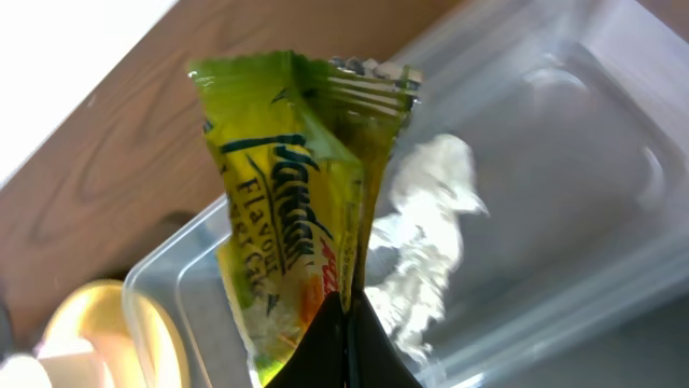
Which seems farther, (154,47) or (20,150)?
(20,150)

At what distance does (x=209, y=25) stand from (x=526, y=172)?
328mm

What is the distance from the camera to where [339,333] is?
0.070 m

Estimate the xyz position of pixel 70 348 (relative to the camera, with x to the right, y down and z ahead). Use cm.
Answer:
(-20.0, 11.5, 25.5)

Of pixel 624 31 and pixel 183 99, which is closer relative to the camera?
pixel 624 31

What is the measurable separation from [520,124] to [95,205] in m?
0.410

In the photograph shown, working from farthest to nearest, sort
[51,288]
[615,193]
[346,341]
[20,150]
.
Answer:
1. [20,150]
2. [51,288]
3. [615,193]
4. [346,341]

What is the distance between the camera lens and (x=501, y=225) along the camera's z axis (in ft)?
0.743

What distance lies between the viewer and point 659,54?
0.176 meters

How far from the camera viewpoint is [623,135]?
0.679ft

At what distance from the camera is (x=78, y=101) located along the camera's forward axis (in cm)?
40.9

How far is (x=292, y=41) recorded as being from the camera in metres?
0.317

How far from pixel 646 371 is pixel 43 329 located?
0.510 meters

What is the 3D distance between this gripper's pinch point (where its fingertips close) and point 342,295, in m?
0.013

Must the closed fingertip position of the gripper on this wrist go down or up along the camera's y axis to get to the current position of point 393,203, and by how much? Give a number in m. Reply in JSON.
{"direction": "up", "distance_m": 0.028}

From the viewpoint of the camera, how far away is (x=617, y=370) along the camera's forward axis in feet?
0.647

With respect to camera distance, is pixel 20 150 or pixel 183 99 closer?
pixel 183 99

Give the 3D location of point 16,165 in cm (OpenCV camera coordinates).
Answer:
(-40.2, -3.4, 42.8)

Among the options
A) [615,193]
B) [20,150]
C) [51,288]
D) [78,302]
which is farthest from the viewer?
[20,150]

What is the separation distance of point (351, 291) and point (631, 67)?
216 mm

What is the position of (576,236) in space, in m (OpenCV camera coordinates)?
(0.144, 0.027, 0.212)

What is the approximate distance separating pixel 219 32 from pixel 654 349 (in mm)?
417

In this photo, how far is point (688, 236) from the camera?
0.632 ft

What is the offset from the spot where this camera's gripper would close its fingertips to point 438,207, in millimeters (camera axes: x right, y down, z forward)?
(60, -26, 121)

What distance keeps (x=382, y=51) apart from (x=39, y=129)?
426 mm

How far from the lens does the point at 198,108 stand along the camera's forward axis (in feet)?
1.123

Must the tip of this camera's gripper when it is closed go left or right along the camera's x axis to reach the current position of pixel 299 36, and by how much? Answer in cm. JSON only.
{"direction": "left", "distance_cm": 3.7}
